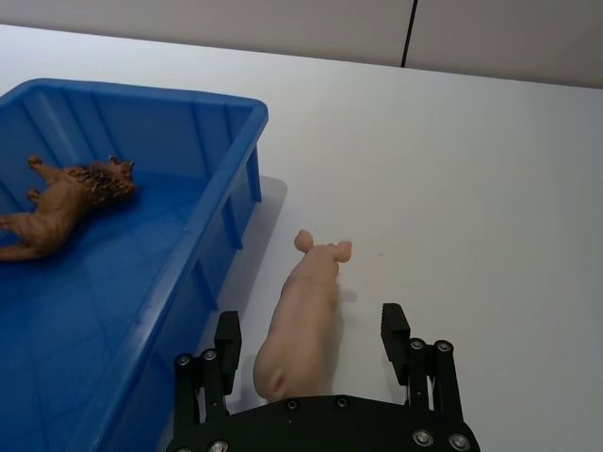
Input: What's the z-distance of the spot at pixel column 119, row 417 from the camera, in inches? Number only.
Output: 4.5
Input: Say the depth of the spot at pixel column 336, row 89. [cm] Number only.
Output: 39.5
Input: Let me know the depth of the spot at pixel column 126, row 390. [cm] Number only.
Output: 11.9
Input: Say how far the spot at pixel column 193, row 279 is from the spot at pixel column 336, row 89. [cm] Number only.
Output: 29.0
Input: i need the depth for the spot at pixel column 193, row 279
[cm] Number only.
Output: 17.9
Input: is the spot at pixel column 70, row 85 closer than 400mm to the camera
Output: yes
